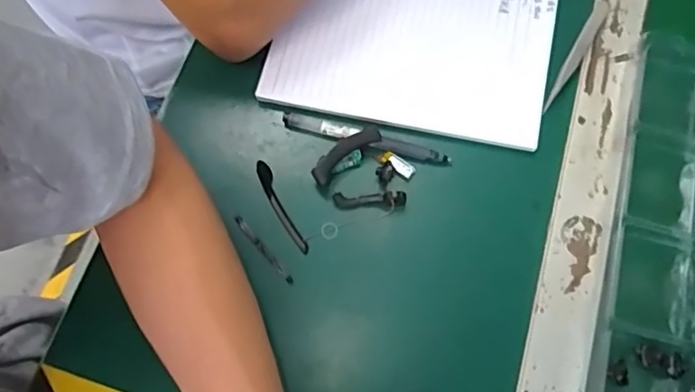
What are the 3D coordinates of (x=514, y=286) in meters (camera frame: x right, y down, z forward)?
(0.113, 0.061, 0.373)

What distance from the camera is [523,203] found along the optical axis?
0.391m

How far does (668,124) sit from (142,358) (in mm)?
410

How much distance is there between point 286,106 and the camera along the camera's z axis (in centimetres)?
41.8

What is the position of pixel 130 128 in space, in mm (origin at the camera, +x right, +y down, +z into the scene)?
(-115, -36, 294)

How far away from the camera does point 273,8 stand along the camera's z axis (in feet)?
1.276

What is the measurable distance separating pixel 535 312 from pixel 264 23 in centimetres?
27.4

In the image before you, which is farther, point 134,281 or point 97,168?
point 134,281

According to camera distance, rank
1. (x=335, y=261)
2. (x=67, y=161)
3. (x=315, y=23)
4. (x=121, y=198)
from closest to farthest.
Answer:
(x=67, y=161) → (x=121, y=198) → (x=335, y=261) → (x=315, y=23)

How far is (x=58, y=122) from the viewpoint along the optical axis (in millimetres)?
266

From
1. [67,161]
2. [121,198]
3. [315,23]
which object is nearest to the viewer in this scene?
[67,161]

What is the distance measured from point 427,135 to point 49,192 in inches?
9.69

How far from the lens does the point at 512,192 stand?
394 millimetres

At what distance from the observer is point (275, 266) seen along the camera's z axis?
38.3 cm

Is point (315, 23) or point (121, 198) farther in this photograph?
point (315, 23)

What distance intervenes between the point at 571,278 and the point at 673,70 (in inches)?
7.28

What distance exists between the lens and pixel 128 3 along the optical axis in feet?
1.829

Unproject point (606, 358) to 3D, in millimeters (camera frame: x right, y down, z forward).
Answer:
(164, 102, 350)

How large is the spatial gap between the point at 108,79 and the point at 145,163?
0.159ft

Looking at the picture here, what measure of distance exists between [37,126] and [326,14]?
249 millimetres

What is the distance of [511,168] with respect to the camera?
400mm

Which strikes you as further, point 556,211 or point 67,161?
point 556,211

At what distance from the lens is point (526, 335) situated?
0.362m
